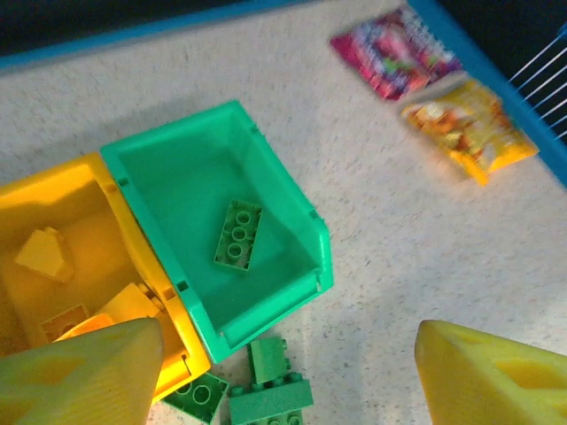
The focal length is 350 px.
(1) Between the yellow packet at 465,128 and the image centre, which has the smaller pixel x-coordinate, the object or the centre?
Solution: The centre.
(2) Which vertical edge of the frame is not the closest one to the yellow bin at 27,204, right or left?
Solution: Right.
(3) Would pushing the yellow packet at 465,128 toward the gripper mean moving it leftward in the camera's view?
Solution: Yes.
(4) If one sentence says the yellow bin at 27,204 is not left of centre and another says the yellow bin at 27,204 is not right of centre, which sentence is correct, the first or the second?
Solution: The second.
